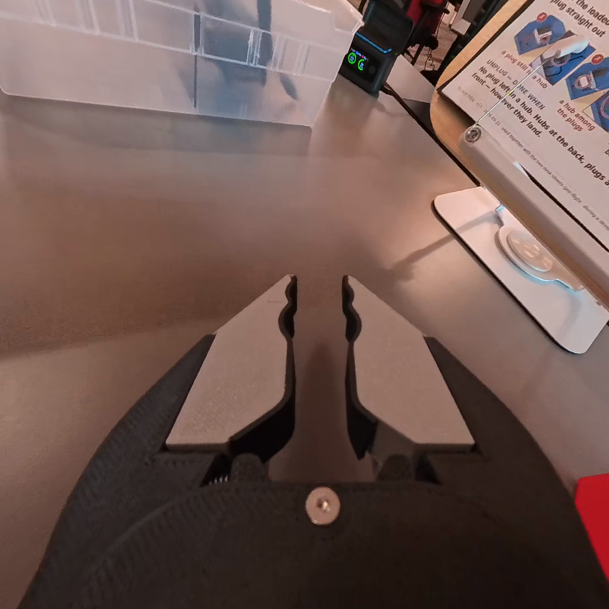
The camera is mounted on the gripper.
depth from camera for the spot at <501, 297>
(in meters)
0.285 meters

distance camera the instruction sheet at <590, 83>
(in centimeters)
20.4 centimeters

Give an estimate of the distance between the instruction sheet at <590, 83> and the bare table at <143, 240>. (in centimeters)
34.0 centimeters

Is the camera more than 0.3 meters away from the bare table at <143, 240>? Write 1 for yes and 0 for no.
0

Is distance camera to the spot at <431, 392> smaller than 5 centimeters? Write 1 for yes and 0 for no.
0

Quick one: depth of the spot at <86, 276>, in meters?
0.175 meters

